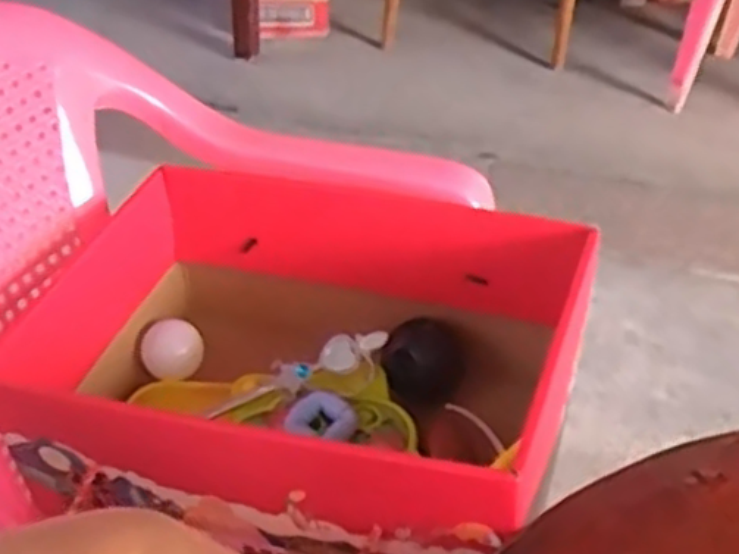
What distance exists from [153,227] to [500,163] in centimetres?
113.4

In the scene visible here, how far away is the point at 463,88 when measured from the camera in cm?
201.6

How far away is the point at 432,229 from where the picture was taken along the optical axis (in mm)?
777

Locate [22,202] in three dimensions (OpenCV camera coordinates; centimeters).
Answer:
(-28.3, -6.1, 74.7)

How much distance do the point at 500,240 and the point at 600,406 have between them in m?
0.709

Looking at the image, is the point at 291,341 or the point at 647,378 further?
the point at 647,378

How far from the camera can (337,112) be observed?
1986 millimetres

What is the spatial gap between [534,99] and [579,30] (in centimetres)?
29.2

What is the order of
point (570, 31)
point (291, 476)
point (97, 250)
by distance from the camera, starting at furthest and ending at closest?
point (570, 31) > point (97, 250) > point (291, 476)

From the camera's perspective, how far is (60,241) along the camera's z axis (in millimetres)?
774

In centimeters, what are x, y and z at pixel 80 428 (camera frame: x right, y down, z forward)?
(-19.7, 10.3, 62.2)

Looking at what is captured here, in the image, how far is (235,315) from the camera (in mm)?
847

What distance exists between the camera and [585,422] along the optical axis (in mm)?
1387

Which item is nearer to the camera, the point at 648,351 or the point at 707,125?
the point at 648,351

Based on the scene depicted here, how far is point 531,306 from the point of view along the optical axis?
0.774 meters

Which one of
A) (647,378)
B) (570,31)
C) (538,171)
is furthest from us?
(570,31)

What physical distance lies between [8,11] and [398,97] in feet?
4.365

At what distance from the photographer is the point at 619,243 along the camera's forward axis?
5.517ft

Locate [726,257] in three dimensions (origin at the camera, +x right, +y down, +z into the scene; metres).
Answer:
(0.624, -0.033, 1.644)

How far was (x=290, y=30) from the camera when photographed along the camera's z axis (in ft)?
7.090

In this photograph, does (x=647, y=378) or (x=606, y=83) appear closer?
(x=647, y=378)

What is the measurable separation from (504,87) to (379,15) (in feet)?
1.296

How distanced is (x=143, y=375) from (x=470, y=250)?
1.057 feet
